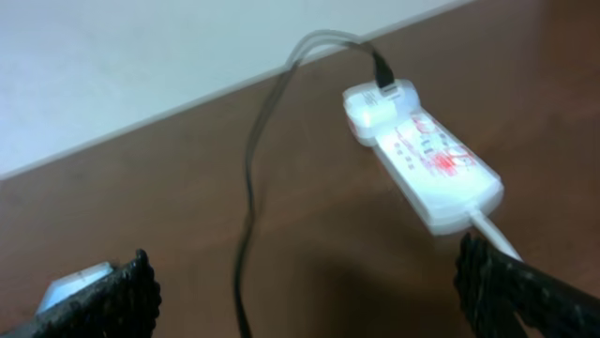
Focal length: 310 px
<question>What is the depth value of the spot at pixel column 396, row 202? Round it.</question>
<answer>28 cm</answer>
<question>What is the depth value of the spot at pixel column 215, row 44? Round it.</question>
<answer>51 cm</answer>
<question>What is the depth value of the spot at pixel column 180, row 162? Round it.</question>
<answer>43 cm</answer>
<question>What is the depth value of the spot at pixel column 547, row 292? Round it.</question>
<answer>6 cm</answer>
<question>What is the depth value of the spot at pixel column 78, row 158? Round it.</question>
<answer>54 cm</answer>
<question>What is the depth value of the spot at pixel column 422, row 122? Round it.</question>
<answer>31 cm</answer>
